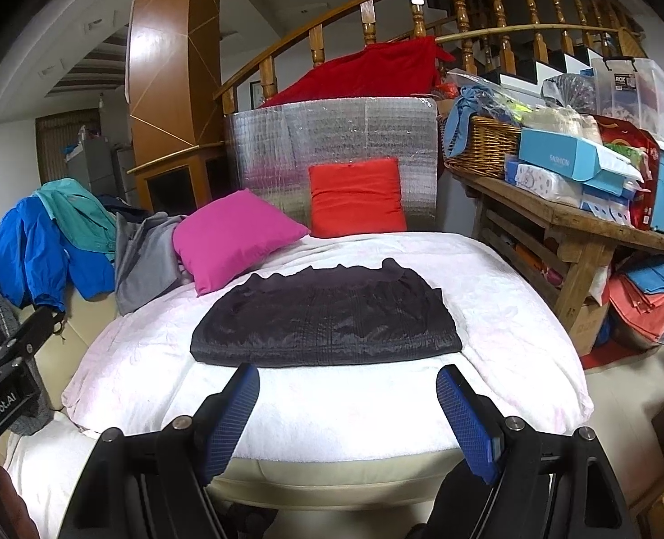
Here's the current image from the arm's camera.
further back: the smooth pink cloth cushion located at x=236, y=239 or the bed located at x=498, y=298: The smooth pink cloth cushion
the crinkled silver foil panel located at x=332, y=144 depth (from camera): 119.5 centimetres
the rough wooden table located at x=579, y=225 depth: 45.8 centimetres
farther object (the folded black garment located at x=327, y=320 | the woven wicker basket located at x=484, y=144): The woven wicker basket
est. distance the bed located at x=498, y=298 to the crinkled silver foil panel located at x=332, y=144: 97.1 centimetres
